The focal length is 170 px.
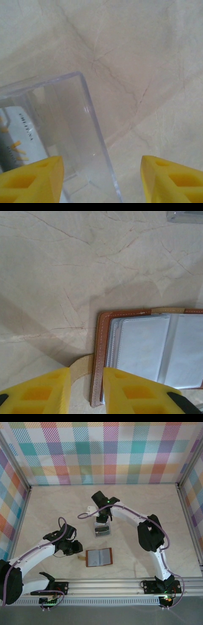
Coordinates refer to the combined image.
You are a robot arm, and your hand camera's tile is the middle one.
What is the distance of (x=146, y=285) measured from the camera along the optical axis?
161 millimetres

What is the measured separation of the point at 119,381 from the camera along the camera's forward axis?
7.3 centimetres

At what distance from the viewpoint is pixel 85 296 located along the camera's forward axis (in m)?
0.13

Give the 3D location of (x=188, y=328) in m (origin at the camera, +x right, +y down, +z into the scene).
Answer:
(0.094, 0.017, 0.189)

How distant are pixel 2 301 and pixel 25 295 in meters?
0.01

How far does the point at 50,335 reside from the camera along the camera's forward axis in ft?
0.42

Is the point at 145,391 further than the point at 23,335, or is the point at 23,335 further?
the point at 23,335

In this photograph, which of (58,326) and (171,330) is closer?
(58,326)

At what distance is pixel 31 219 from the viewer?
0.330ft

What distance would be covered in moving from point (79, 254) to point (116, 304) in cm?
5.5

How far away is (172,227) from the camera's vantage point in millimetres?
155

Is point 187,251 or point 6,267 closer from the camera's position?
point 6,267

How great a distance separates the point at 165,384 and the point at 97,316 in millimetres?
127

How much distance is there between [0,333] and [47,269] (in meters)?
0.06

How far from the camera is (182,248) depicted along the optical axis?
0.553ft

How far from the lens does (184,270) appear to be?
0.588 feet

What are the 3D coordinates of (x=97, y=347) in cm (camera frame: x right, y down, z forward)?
(-0.3, 3.1, 15.0)
